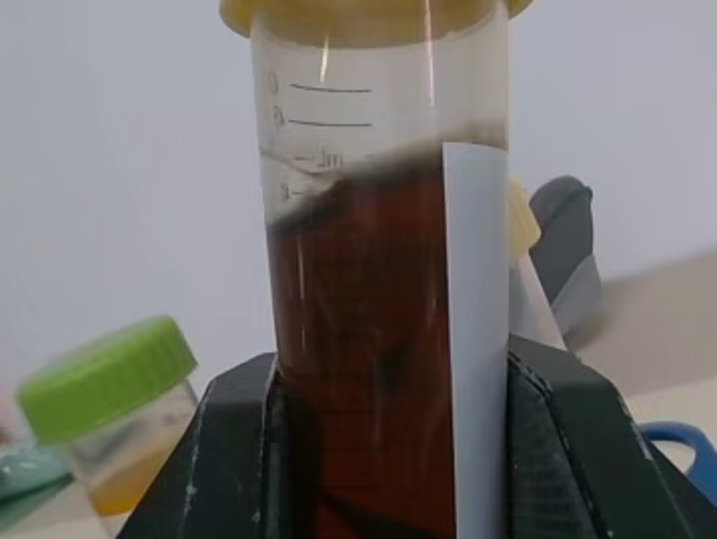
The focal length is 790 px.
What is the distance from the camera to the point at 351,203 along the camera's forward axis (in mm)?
74

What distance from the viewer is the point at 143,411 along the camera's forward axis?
149mm

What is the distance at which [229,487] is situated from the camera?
6.5cm

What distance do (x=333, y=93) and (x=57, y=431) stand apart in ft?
0.334

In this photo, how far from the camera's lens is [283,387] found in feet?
0.264

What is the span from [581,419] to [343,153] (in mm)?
32

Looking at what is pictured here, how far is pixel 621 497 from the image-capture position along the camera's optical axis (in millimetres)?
63

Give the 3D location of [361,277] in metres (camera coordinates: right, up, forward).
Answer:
(0.000, -0.001, 0.074)

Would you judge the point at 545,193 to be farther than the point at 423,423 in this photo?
Yes

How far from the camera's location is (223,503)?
0.208 ft

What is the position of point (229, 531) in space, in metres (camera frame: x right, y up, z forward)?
(-0.010, -0.021, 0.061)

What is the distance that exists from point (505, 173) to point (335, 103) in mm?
19

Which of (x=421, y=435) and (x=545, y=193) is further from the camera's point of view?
(x=545, y=193)

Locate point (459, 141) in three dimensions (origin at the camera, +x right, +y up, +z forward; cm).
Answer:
(0.9, 1.2, 7.5)

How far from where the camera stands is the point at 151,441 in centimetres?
15.1

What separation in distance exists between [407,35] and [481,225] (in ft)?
0.061

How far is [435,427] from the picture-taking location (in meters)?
0.075

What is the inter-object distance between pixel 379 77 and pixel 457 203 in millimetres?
13

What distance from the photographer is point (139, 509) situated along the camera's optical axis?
6.4 centimetres
